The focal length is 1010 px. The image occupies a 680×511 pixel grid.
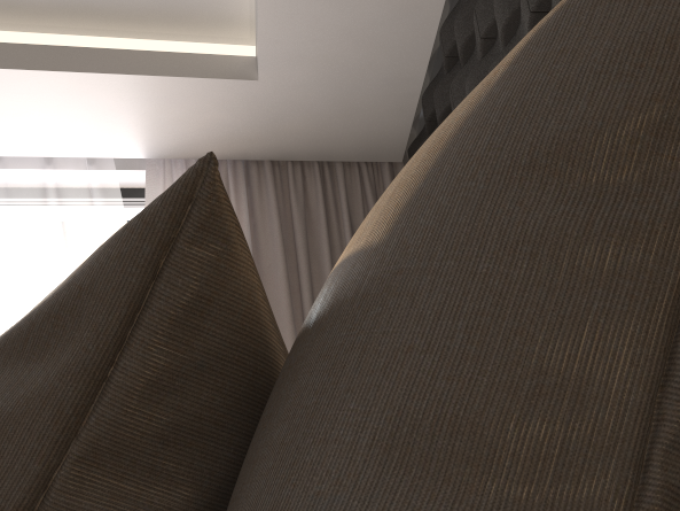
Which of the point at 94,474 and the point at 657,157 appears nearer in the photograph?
the point at 657,157

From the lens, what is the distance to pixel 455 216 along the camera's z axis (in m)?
0.49

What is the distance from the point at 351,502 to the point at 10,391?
275 millimetres

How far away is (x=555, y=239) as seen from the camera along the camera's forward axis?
1.47 feet

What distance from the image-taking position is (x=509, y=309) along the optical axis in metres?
0.44

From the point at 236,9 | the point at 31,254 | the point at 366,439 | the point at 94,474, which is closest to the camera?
the point at 366,439

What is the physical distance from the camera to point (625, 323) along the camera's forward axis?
0.42 m

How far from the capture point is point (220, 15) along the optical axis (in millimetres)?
3297

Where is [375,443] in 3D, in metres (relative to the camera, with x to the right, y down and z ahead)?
(0.02, 0.08, 0.45)

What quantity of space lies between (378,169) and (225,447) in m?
3.42

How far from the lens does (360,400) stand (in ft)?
1.52

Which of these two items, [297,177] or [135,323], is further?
[297,177]

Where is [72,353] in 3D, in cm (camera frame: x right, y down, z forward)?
(-15, 6, 61)

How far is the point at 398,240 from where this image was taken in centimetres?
51

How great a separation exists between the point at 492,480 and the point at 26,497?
0.30 meters

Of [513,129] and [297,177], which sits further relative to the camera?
[297,177]

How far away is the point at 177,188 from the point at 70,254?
10.2ft

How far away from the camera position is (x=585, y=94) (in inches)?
18.6

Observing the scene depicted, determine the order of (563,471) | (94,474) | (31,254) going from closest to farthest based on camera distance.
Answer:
(563,471)
(94,474)
(31,254)

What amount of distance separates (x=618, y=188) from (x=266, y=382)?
0.92 feet

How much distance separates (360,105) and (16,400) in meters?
2.99

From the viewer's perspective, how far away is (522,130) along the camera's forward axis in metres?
0.48

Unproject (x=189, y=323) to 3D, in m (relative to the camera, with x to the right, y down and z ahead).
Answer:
(-0.09, 0.04, 0.61)
